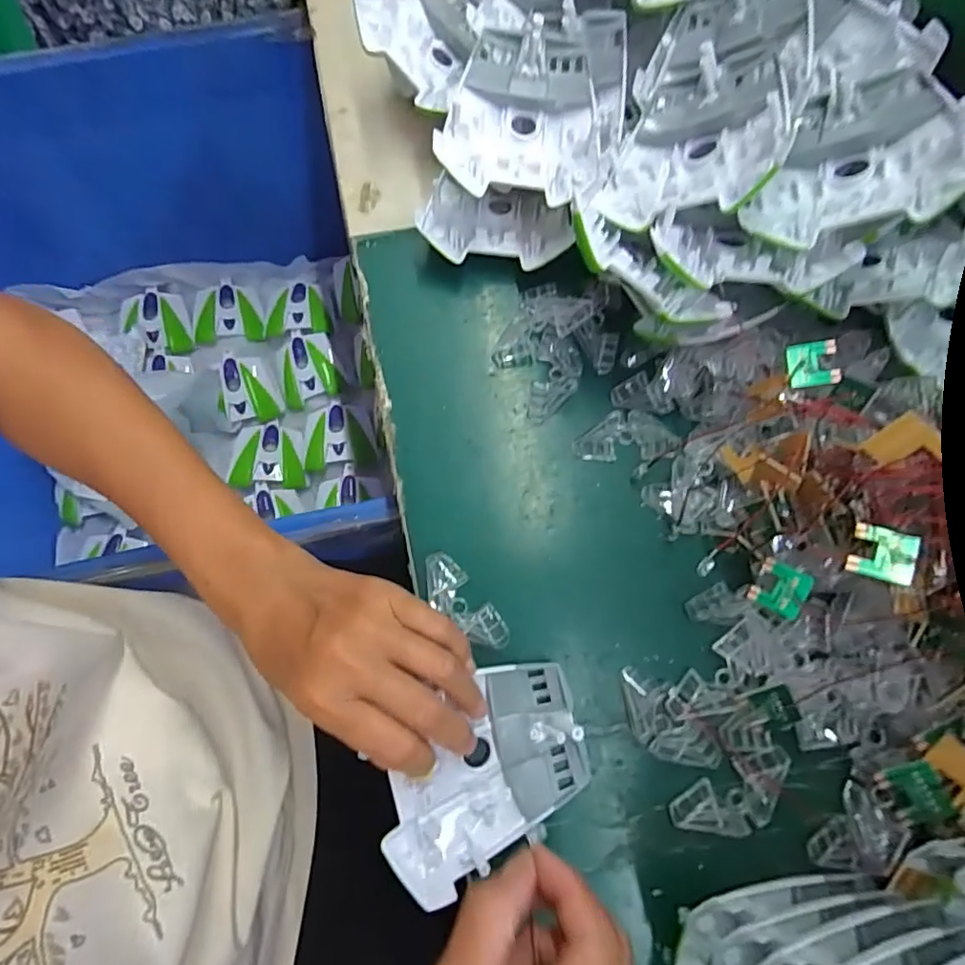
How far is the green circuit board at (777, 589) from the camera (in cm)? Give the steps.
Edges: (759, 571), (809, 598)
Real span ≈ 3.0 cm
Span in the image = sqrt((809 - 759)^2 + (598 - 571)^2) = 57 px
Focal length ≈ 560 px
Depth = focal length * real span / span in the image = 560 * 3.0 / 57 = 29.5 cm
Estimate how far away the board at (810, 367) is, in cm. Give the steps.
Edges: (787, 380), (841, 371)
Real span ≈ 3.1 cm
Span in the image = sqrt((841 - 787)^2 + (380 - 371)^2) = 55 px
Depth = focal length * real span / span in the image = 560 * 3.1 / 55 = 31.6 cm
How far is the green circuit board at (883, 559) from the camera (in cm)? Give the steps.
Edges: (846, 558), (914, 576)
Real span ≈ 3.3 cm
Span in the image = sqrt((914 - 846)^2 + (576 - 558)^2) = 70 px
Depth = focal length * real span / span in the image = 560 * 3.3 / 70 = 26.4 cm
